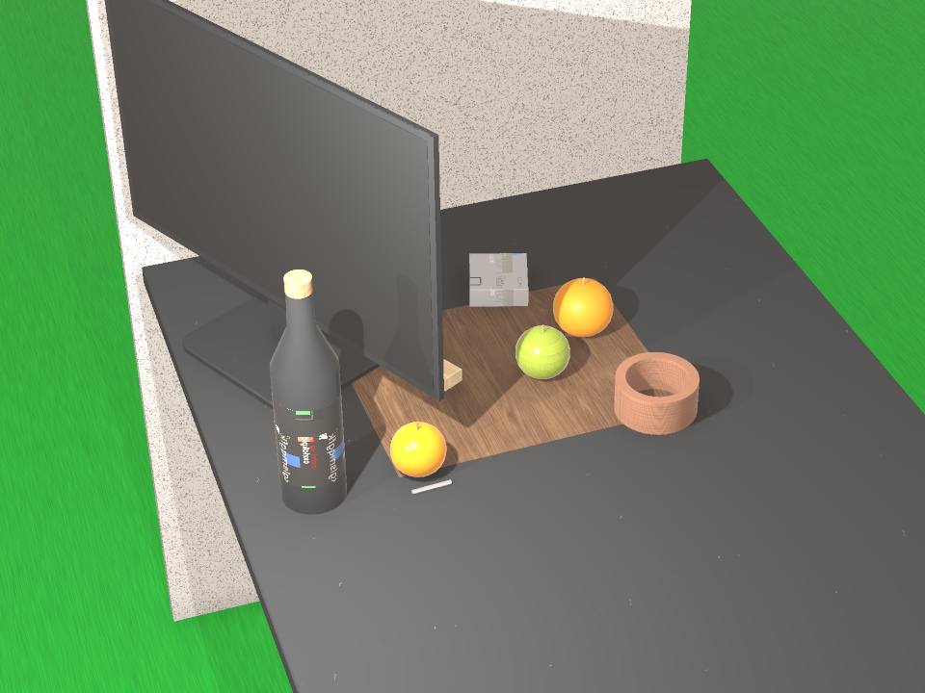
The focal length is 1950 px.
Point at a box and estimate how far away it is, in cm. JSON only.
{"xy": [498, 279], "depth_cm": 253.6}
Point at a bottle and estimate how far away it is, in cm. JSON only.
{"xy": [307, 407], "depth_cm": 212.2}
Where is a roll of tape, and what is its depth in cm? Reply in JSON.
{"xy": [656, 408], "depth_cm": 229.8}
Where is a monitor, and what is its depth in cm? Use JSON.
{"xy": [282, 195], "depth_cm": 229.1}
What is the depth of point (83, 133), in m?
4.401
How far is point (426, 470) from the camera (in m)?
2.236
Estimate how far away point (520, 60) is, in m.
2.757
